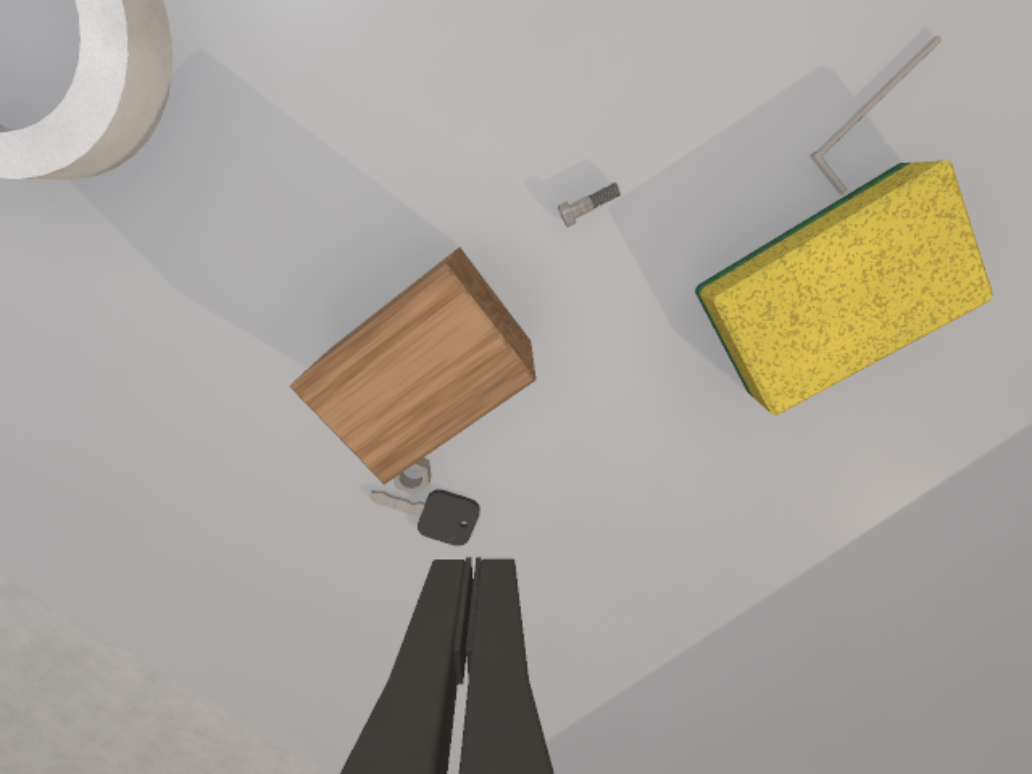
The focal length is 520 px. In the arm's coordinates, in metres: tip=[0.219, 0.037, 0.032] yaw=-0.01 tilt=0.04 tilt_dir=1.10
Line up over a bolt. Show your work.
Bolt: pixel (587, 203)
Going straight down, the gripper lands at: (491, 392)
Gap right in the image: about 0.037 m
Gap up in the image: about 0.060 m
Image right, in the arm's axes = (cos(yaw), sin(yaw)) = (cos(-0.01), sin(-0.01)) = (1.000, -0.010)
Image up, in the arm's axes = (-sin(yaw), cos(yaw)) = (0.010, 1.000)
Move = gap right * image right + gap up * image up = 0.037 * (1.000, -0.010) + 0.060 * (0.010, 1.000) = (0.038, 0.060) m
Target = tip + move = (0.219, 0.037) + (0.038, 0.060) = (0.257, 0.097) m
Length of the move = sqrt(0.038^2 + 0.060^2) = 0.071 m
Lined up already (within 0.02 m)? 0.071 >= 0.02, so no
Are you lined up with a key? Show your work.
Key: pixel (437, 515)
Going straight down, the gripper lands at: (491, 392)
Gap right in the image: about -0.031 m
Gap up in the image: about -0.083 m
Image right, in the arm's axes = (cos(yaw), sin(yaw)) = (cos(-0.01), sin(-0.01)) = (1.000, -0.010)
Image up, in the arm's axes = (-sin(yaw), cos(yaw)) = (0.010, 1.000)
Move = gap right * image right + gap up * image up = -0.031 * (1.000, -0.010) + (-0.083) * (0.010, 1.000) = (-0.032, -0.083) m
Target = tip + move = (0.219, 0.037) + (-0.032, -0.083) = (0.187, -0.046) m
Length of the move = sqrt((-0.032)^2 + (-0.083)^2) = 0.089 m
Lined up (within 0.02 m)? 0.089 >= 0.02, so no
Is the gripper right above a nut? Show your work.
Nut: pixel (415, 484)
Going straight down, the gripper lands at: (491, 392)
Gap right in the image: about -0.040 m
Gap up in the image: about -0.064 m
Image right, in the arm's axes = (cos(yaw), sin(yaw)) = (cos(-0.01), sin(-0.01)) = (1.000, -0.010)
Image up, in the arm's axes = (-sin(yaw), cos(yaw)) = (0.010, 1.000)
Move = gap right * image right + gap up * image up = -0.040 * (1.000, -0.010) + (-0.064) * (0.010, 1.000) = (-0.041, -0.064) m
Target = tip + move = (0.219, 0.037) + (-0.041, -0.064) = (0.178, -0.027) m
Length of the move = sqrt((-0.041)^2 + (-0.064)^2) = 0.076 m
Lined up (within 0.02 m)? 0.076 >= 0.02, so no
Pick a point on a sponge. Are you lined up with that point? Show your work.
Sponge: pixel (848, 284)
Going straight down, the gripper lands at: (491, 392)
Gap right in the image: about 0.135 m
Gap up in the image: about 0.030 m
Image right, in the arm's axes = (cos(yaw), sin(yaw)) = (cos(-0.01), sin(-0.01)) = (1.000, -0.010)
Image up, in the arm's axes = (-sin(yaw), cos(yaw)) = (0.010, 1.000)
Move = gap right * image right + gap up * image up = 0.135 * (1.000, -0.010) + 0.030 * (0.010, 1.000) = (0.135, 0.029) m
Target = tip + move = (0.219, 0.037) + (0.135, 0.029) = (0.354, 0.066) m
Length of the move = sqrt(0.135^2 + 0.029^2) = 0.138 m
Lined up (within 0.02 m)? 0.138 >= 0.02, so no
